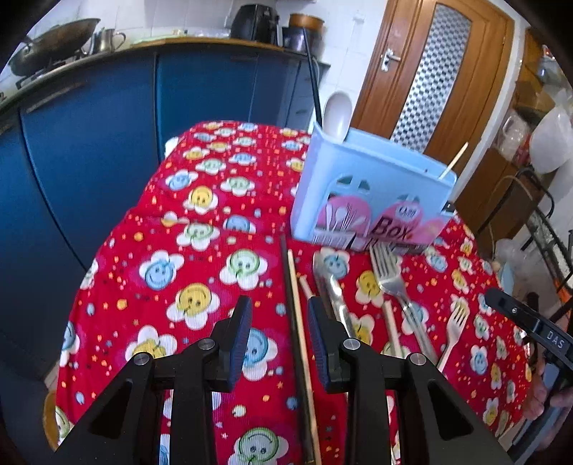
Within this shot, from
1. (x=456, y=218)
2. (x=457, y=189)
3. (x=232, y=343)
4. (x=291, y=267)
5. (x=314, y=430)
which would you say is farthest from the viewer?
(x=457, y=189)

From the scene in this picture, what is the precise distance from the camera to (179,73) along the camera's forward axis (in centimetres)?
44.5

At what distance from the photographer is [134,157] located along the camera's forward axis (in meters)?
0.501

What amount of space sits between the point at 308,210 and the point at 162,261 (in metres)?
0.142

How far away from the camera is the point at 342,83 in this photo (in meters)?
1.185

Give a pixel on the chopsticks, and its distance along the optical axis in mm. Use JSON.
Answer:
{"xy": [297, 322], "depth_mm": 164}

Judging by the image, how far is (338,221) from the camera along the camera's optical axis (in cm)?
20.4

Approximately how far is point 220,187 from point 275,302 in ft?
0.518

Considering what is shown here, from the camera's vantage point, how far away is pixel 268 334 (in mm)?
156

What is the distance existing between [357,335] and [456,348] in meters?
0.129

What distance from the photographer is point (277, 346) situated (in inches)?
5.95

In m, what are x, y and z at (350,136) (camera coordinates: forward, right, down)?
(0.200, 0.071, -0.112)

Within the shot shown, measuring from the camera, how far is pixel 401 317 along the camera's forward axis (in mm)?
184

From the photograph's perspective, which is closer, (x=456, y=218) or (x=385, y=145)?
(x=385, y=145)

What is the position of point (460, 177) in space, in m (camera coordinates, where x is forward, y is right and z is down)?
(1.114, 1.245, -0.471)

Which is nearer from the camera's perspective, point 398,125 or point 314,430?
point 314,430

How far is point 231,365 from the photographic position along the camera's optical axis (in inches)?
2.79

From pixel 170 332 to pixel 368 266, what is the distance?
0.196 meters
